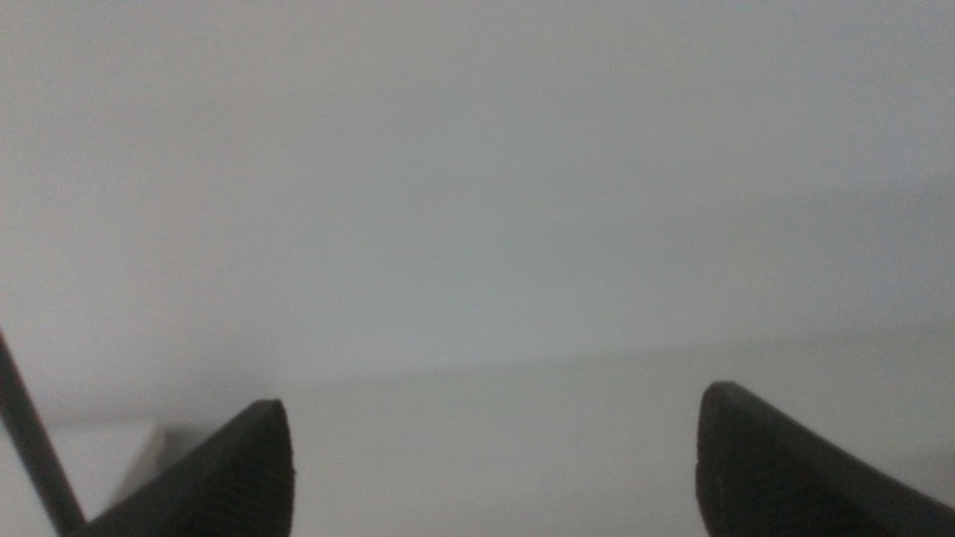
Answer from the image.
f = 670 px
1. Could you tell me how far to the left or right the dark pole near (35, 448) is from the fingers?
left: 27.7 cm
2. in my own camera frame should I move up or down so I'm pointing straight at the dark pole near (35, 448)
down
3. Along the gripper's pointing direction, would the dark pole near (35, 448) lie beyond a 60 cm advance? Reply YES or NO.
NO
